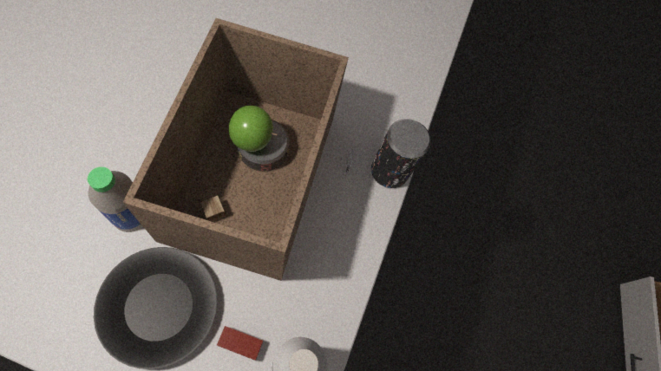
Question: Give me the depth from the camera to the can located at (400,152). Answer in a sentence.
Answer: The distance from the camera to the can located at (400,152) comes out to 0.651 m.

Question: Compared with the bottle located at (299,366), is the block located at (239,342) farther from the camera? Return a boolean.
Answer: True

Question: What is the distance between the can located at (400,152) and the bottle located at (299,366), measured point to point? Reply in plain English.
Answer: Straight-line distance, the can located at (400,152) to the bottle located at (299,366): 0.328 m.

